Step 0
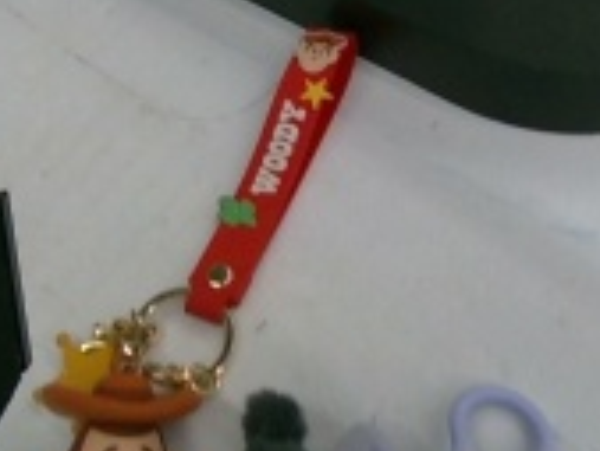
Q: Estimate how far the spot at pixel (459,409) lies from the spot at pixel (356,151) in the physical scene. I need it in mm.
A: ~91 millimetres
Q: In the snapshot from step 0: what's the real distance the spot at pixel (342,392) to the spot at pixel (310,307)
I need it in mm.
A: ~27 millimetres
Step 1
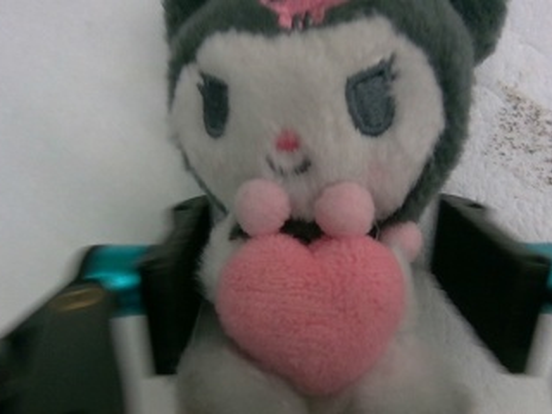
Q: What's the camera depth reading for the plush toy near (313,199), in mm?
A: ~55 millimetres
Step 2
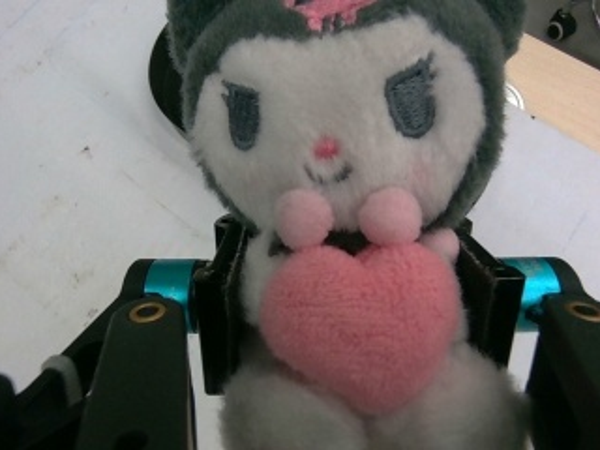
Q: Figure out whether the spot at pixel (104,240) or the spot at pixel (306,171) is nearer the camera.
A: The spot at pixel (306,171)
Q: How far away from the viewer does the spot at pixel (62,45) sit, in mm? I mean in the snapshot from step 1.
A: ~124 millimetres
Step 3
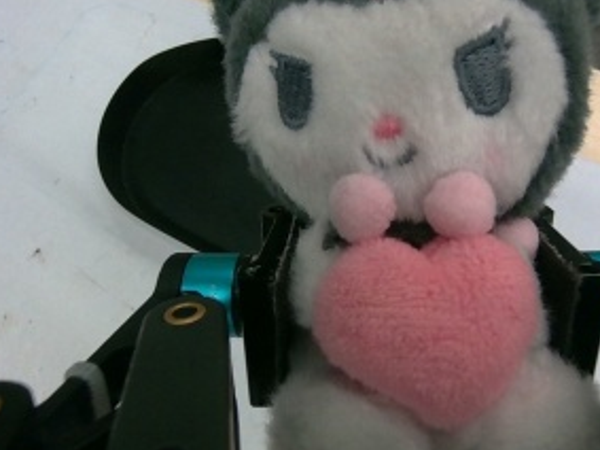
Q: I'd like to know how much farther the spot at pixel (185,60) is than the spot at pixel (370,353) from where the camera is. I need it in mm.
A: ~306 millimetres
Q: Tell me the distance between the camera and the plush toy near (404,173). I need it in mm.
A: ~69 millimetres
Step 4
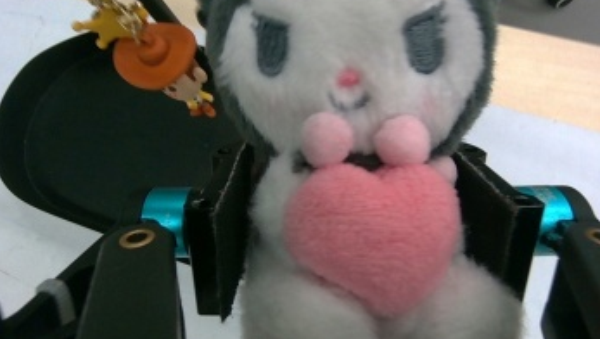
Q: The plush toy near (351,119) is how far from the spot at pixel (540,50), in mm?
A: ~307 millimetres
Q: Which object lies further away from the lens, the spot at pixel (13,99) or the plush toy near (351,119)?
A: The spot at pixel (13,99)
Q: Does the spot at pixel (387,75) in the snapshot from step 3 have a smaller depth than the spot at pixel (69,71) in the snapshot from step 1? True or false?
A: True
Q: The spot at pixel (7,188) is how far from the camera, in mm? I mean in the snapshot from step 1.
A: ~119 millimetres
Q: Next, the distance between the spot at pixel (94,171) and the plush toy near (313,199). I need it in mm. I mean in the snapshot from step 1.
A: ~89 millimetres
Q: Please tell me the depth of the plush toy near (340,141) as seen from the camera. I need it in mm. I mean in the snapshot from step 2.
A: ~68 millimetres
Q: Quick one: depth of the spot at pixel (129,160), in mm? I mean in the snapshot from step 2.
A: ~350 millimetres
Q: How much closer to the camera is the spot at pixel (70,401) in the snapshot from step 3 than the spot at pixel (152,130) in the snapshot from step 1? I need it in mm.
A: 50 millimetres
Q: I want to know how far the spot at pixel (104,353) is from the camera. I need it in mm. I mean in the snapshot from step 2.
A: ~60 millimetres
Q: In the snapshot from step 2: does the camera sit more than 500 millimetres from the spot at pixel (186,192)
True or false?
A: False
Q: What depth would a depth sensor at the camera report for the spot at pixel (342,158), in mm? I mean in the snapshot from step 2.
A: ~69 millimetres
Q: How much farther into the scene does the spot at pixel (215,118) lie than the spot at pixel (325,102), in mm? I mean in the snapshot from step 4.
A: ~228 millimetres
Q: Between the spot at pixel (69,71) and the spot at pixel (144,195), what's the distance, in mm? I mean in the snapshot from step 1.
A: ~49 millimetres
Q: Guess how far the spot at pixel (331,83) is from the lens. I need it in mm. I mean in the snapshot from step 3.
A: ~68 millimetres
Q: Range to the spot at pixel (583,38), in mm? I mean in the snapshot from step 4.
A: ~949 millimetres
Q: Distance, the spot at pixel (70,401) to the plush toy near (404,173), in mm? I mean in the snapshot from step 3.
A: ~57 millimetres
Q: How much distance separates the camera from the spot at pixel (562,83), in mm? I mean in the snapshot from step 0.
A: ~228 millimetres
